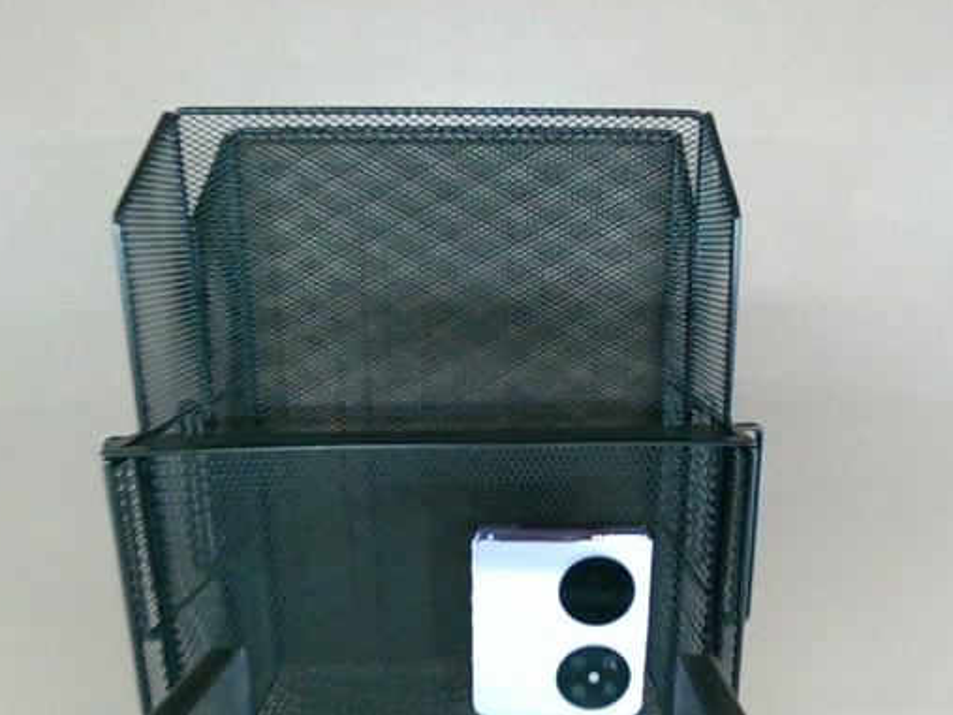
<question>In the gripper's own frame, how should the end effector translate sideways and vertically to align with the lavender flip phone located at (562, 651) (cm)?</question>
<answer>3.2 centimetres to the right; 6.0 centimetres down.</answer>
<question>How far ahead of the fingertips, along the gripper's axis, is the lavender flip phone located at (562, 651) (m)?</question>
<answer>0.133 metres.</answer>
